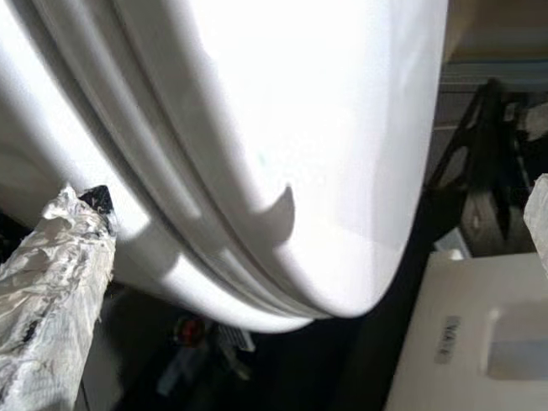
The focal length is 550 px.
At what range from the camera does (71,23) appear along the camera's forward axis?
0.114 meters

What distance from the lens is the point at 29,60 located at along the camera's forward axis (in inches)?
4.74

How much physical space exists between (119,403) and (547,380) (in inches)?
12.89

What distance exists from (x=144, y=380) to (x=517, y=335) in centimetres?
31.2

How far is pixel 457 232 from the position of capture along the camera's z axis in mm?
530

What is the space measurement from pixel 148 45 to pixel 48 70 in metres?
0.025

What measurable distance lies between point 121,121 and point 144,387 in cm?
40.7

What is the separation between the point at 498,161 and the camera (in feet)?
2.098

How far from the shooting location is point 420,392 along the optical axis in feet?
1.220

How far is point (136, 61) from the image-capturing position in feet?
0.401

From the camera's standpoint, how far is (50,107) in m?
0.128

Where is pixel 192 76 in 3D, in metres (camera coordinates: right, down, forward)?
(-0.018, -0.028, 0.121)

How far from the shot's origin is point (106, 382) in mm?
430

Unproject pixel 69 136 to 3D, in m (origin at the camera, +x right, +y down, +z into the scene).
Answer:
(-0.050, -0.017, 0.134)

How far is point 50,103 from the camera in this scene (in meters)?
0.128

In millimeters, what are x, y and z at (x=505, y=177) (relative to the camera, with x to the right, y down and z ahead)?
(266, -32, 632)
